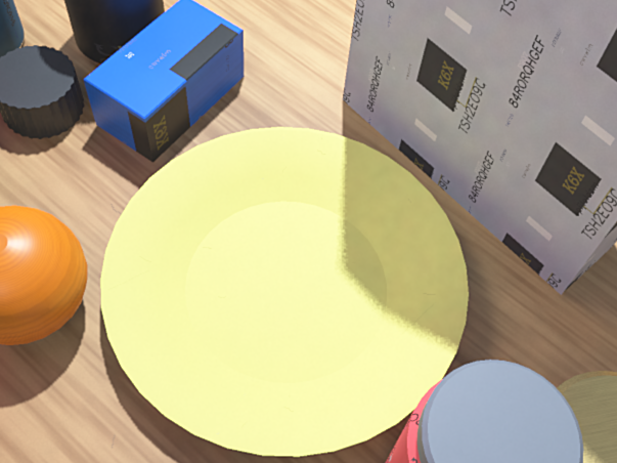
What distance separates the plate near (283,291) from the point at (159,238) in cm?
Answer:
7.9 centimetres.
What distance separates the cap near (37,91) from the box near (167,77) in cm?
Answer:
8.2 centimetres.
What distance separates the point at (291,30) from the point at (281,152) in cm?
Answer:
12.2 centimetres.
What distance separates the point at (123,58) from the point at (412,305) in cm?
Answer:
23.1 centimetres.
What distance separates the point at (61,303) from the point at (42,324) in cm?
Answer:
1.4 centimetres.
How far is the cap near (37,91) from where the picture was taken in cm?
Answer:
48.9 centimetres.
How far is the box near (167,77) from me, looking through this camera in cm?
Answer:
48.1 centimetres.
